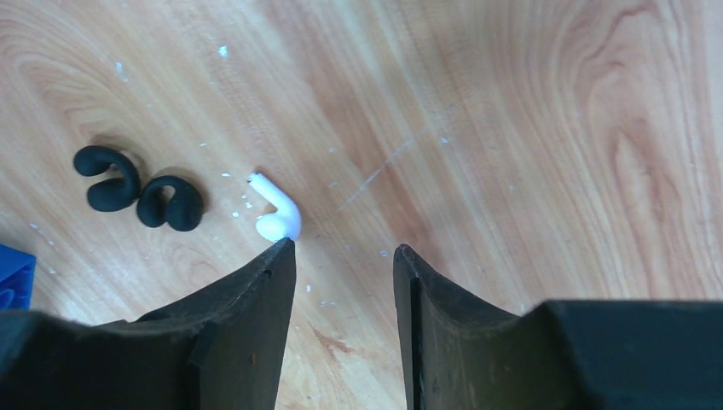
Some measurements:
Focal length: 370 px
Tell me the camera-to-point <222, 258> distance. ~168 millimetres.
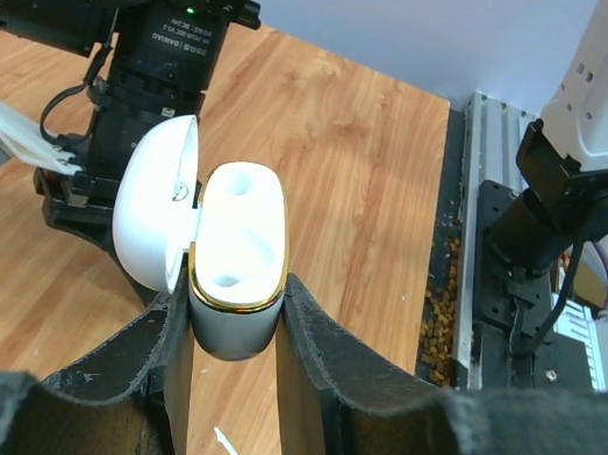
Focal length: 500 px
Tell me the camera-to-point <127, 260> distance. ~98 millimetres.
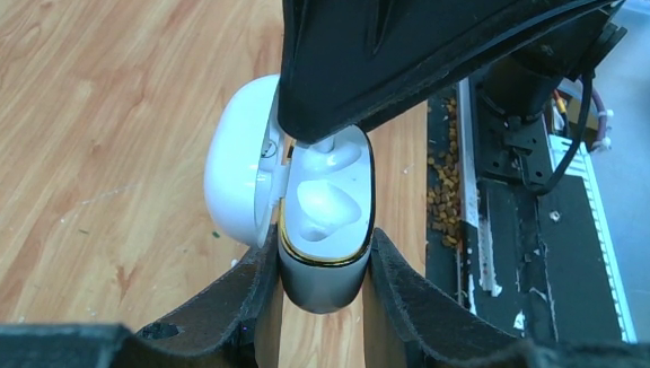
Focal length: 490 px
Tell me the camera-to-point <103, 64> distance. ~421 millimetres.
